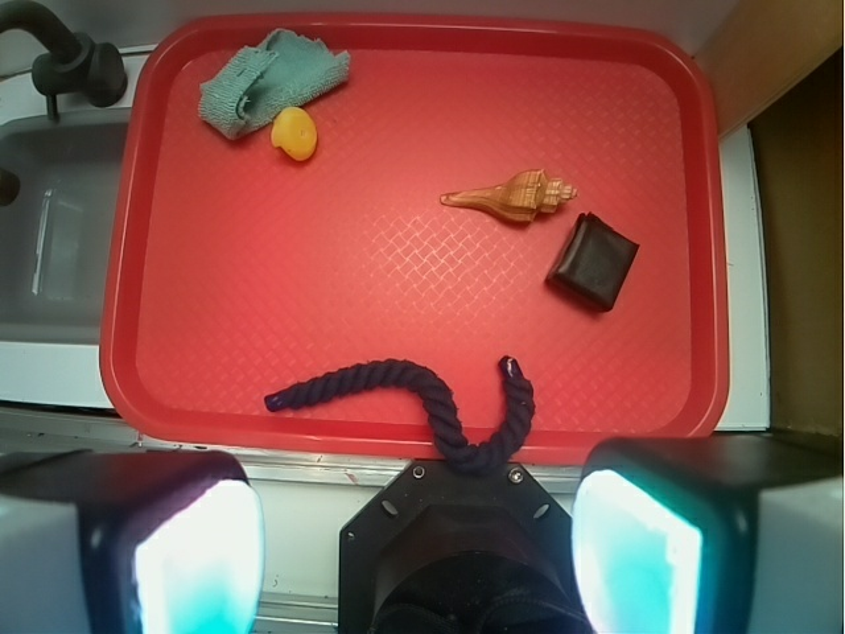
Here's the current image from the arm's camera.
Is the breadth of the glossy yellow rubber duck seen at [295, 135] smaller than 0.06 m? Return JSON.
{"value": true}
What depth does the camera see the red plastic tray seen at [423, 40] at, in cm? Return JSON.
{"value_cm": 30.5}
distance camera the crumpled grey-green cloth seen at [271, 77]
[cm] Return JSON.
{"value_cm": 30.1}
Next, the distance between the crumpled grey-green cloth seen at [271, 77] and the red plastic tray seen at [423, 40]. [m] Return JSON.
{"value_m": 0.112}
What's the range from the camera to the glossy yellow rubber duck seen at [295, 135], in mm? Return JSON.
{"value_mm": 284}
